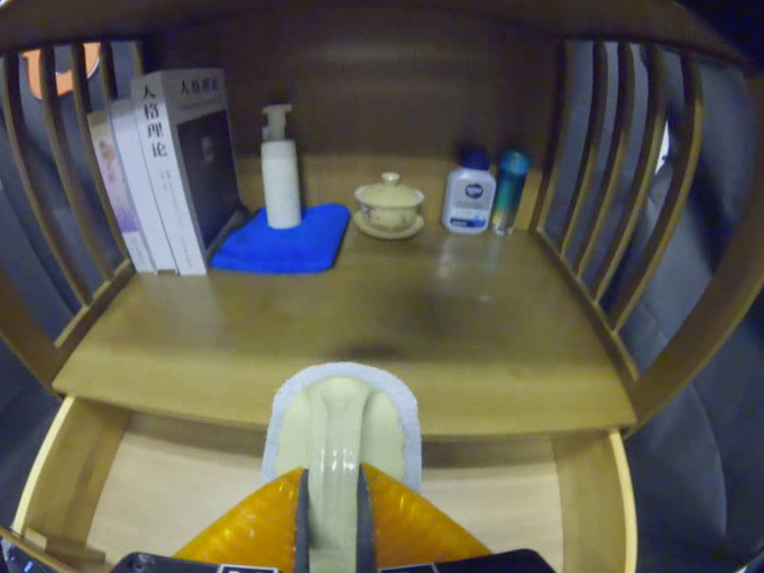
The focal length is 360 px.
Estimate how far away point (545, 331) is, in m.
0.30
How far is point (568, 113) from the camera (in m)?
0.29
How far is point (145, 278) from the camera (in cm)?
38.7
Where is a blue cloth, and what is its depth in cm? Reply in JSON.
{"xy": [264, 250], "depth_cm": 38.3}
